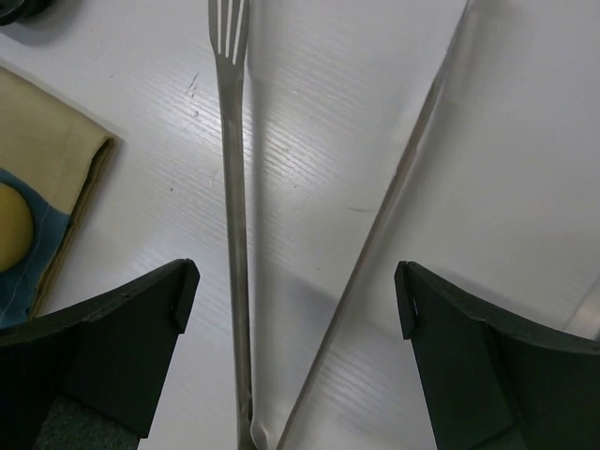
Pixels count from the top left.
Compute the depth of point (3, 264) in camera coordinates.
The depth is 22.6 cm.
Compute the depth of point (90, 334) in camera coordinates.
The depth is 8.5 cm.
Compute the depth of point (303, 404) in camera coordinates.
The depth is 20.1 cm.
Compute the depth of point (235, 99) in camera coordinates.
The depth is 20.4 cm.
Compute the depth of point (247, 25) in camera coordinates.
The depth is 20.1 cm.
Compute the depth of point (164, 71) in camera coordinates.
The depth is 21.4 cm.
